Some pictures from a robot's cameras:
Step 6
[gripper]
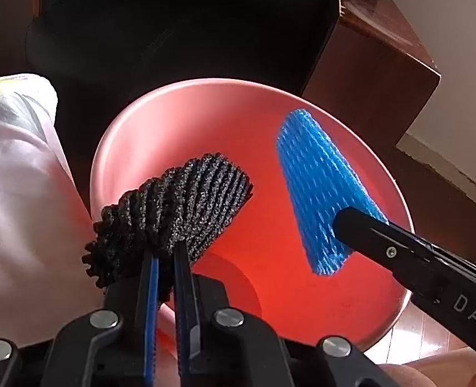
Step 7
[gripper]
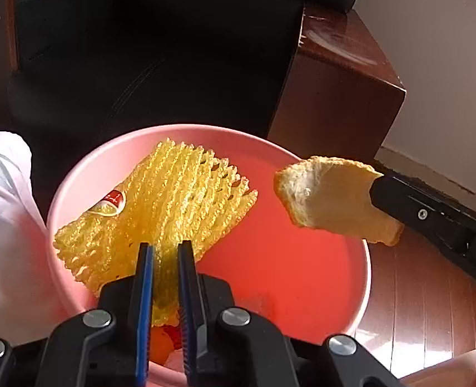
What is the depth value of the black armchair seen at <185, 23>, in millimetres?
860

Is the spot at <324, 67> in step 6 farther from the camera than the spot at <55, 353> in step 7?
Yes.

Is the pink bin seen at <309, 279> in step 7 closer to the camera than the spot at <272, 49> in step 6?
Yes.

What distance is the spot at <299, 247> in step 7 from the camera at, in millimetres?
306

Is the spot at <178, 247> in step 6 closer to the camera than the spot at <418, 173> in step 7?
Yes.

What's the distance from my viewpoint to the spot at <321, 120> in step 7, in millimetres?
506

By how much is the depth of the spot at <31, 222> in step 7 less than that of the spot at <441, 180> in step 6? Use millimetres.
1112

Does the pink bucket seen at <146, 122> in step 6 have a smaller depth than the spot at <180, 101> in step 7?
Yes.

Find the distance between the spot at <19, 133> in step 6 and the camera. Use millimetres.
201

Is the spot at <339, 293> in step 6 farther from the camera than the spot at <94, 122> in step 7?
No.

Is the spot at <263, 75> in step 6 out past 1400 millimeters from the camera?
No.

